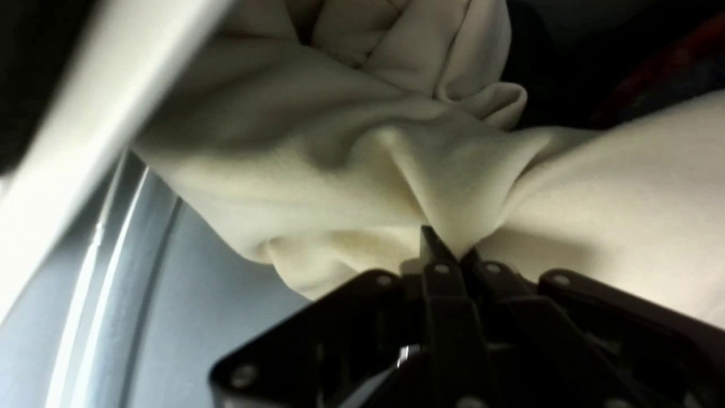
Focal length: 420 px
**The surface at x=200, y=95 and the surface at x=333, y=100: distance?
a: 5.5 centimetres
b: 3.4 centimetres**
a

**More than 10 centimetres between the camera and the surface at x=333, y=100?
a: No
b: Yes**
b

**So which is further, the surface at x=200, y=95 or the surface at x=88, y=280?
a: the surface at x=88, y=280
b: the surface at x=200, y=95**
a

